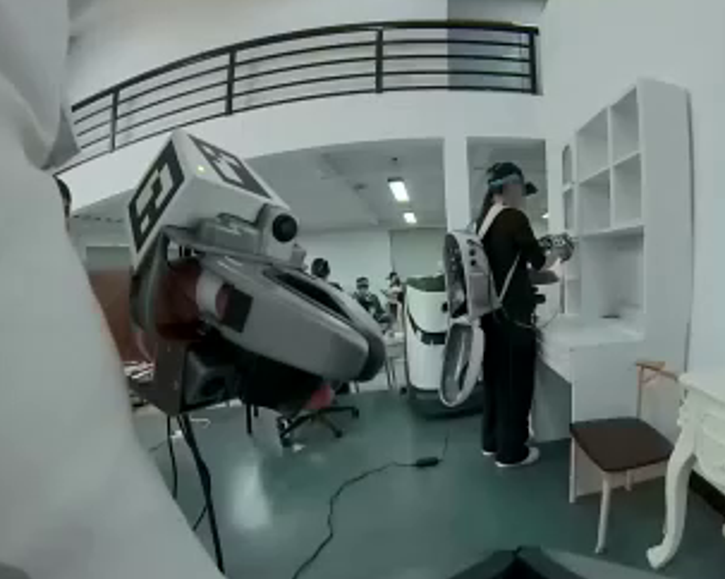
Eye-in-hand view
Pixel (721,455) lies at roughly 52.2 cm from the camera.
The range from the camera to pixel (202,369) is 20.8 cm.
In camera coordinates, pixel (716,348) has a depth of 95.6 cm.
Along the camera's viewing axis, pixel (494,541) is 113.8 cm out.
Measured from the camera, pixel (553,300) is 234.6 cm away.
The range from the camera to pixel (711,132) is 99.0 cm.
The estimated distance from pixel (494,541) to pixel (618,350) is 96.3 cm.
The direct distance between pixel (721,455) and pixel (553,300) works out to 191.5 cm.
